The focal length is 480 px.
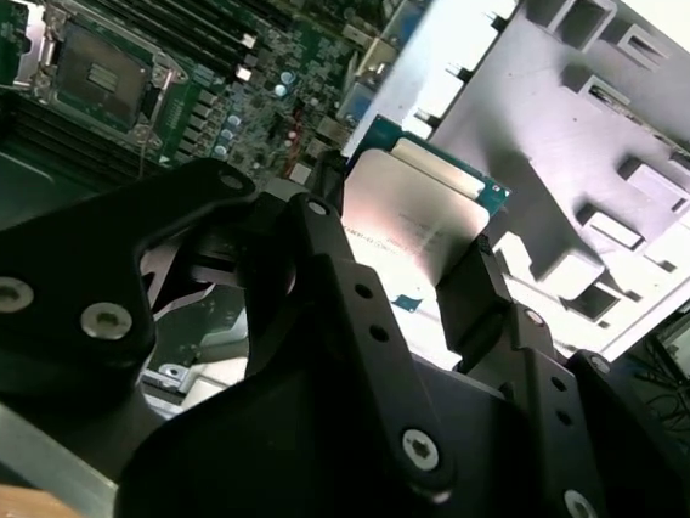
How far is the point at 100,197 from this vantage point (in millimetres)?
90

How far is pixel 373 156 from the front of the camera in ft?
0.485

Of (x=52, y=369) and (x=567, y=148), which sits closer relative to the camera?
(x=52, y=369)

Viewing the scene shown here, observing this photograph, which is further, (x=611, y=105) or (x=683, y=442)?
(x=683, y=442)

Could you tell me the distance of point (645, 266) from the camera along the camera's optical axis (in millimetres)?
422

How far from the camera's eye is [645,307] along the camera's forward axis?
44.6 centimetres

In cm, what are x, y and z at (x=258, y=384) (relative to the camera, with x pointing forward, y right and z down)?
(7.5, -1.3, 1.9)

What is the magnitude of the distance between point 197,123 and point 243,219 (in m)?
0.259

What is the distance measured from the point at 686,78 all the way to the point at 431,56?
26.2 centimetres

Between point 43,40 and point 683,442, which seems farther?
point 683,442

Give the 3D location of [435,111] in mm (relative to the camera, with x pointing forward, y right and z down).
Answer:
(351, 67, -109)

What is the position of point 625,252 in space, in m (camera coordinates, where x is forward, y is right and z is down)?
(0.405, 0.239, -0.006)

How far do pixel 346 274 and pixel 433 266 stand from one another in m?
0.067

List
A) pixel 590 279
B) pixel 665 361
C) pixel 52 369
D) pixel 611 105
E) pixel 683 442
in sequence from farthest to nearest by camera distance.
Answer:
pixel 683 442
pixel 665 361
pixel 611 105
pixel 590 279
pixel 52 369

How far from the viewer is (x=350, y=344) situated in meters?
0.078

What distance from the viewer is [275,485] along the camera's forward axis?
0.062 m

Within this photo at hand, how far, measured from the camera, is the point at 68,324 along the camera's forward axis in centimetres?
6.6

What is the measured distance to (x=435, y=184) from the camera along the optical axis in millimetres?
150

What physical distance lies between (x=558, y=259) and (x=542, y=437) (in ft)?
0.640

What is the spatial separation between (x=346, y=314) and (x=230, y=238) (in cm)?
3.9

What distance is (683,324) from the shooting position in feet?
4.240

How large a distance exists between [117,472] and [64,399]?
0.012 meters

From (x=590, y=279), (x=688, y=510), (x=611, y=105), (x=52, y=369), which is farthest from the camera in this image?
(x=611, y=105)
